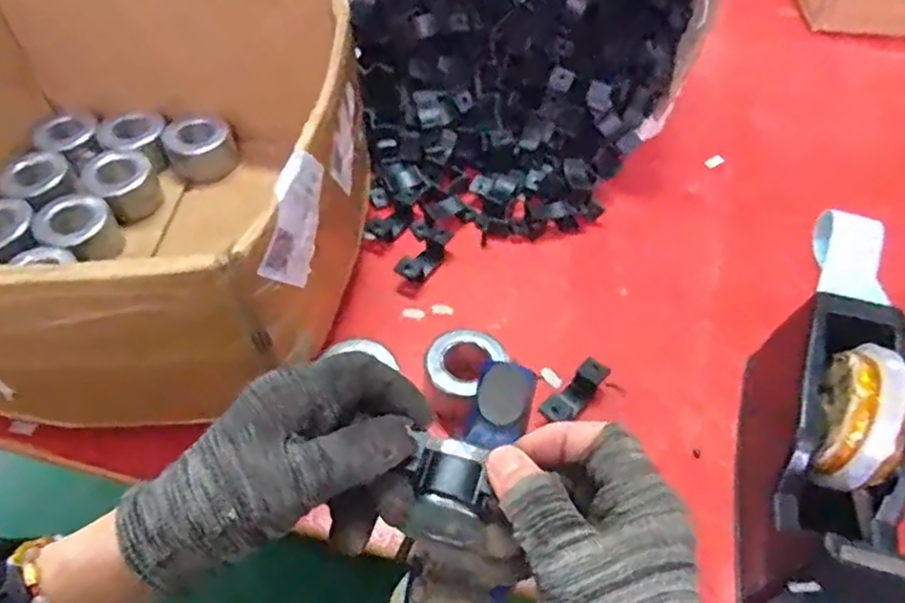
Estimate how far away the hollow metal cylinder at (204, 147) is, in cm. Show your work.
Endpoints: (163, 150), (238, 151)
True size: about 7.4 cm
Size in the image = sqrt((238 - 163)^2 + (151 - 150)^2) = 75 px
Focal length: about 650 px
Depth = focal length * true size / size in the image = 650 * 7.4 / 75 = 64.1 cm
